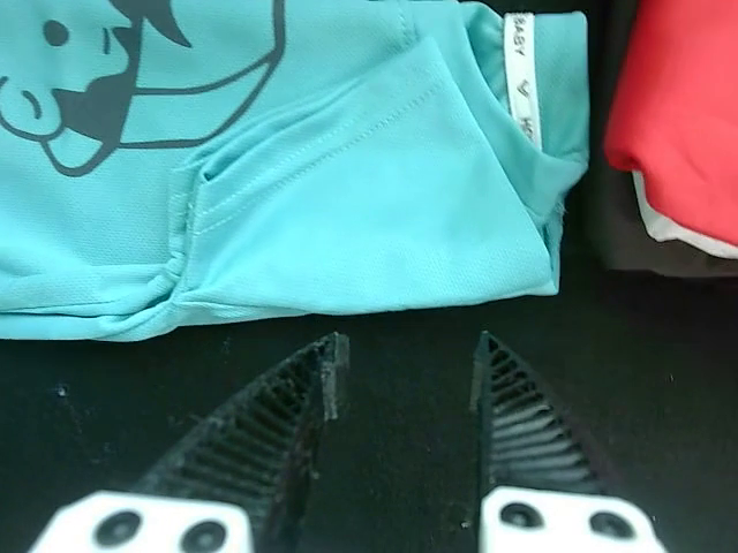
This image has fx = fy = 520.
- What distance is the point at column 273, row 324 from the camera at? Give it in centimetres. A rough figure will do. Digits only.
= 22
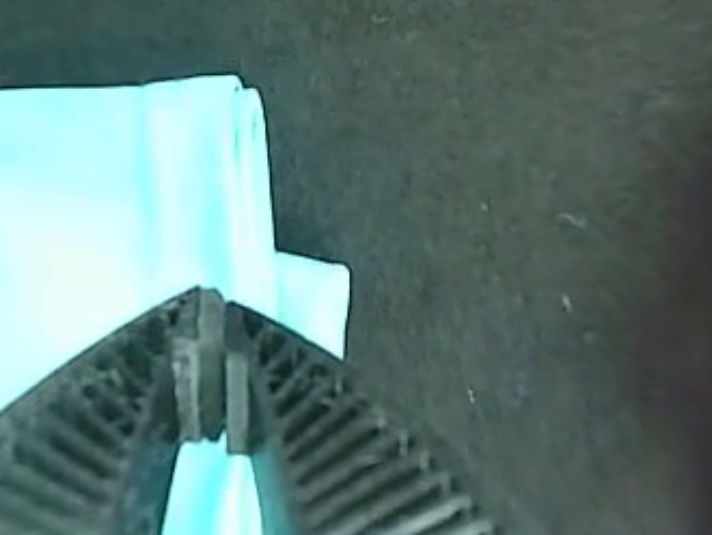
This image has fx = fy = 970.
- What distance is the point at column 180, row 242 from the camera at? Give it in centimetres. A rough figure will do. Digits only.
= 19
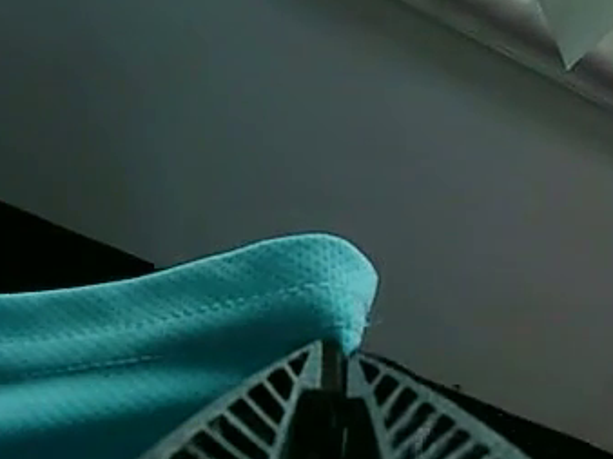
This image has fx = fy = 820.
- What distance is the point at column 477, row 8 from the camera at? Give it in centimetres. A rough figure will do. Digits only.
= 36
